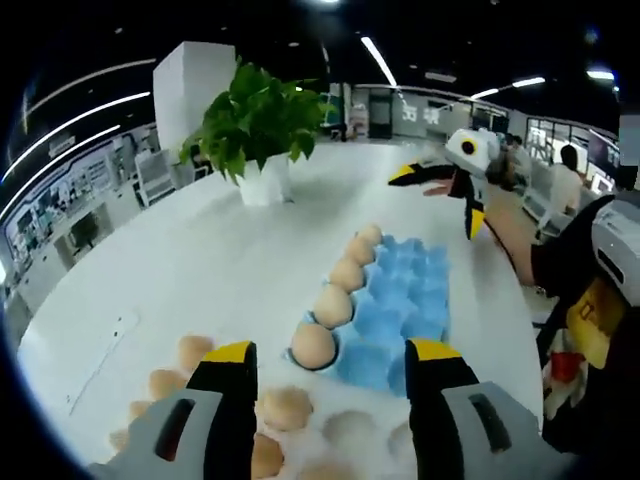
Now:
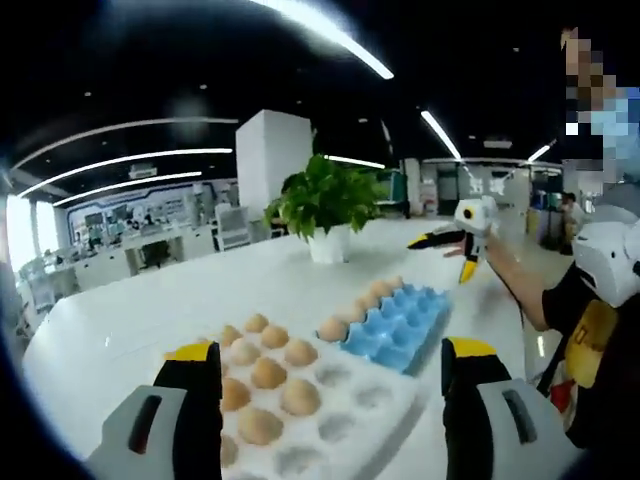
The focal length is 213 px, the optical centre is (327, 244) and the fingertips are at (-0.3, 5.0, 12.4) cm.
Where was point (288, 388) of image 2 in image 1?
out of view
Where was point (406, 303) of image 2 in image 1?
[397, 271]
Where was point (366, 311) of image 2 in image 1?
[350, 294]
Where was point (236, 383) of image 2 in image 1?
out of view
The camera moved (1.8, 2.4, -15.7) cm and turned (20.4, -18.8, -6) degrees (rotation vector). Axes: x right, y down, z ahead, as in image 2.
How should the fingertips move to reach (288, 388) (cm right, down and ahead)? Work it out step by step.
Match in image 1: out of view, so can't triangulate
Depth: about 16.8 cm
Right of the camera: about -3.7 cm
Down from the camera: about 13.9 cm
Offset = (right, down, depth) - fingertips = (-3.7, 13.9, 16.8) - (-0.3, 5.0, 12.4) = (-3.4, 8.9, 4.4) cm
Between the fingers? no
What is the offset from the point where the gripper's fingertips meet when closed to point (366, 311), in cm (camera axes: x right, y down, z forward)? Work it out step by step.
Match in image 1: (350, 294)
Lens distortion: small
Corrected for the turn = (350, 294) rotated by (-20.4, 18.8, 6) degrees = (427, 404)
Parallax in y = 404 - 311 = 93 px
Pixels from centre = 404 - 244 = 160 px
Depth = (focal length * move down - pixels from centre * move ahead) / parallax = (213 * 2.4 - 160 * (-15.7)) / 93 = (511.2 - (-2512)) / 93 = 3023.2 / 93 = 32.5 cm
Right of the camera: about 6.3 cm
Down from the camera: about 10.8 cm
Offset = (right, down, depth) - fingertips = (6.3, 10.8, 32.5) - (-0.3, 5.0, 12.4) = (6.6, 5.8, 20.1) cm
Between the fingers? no
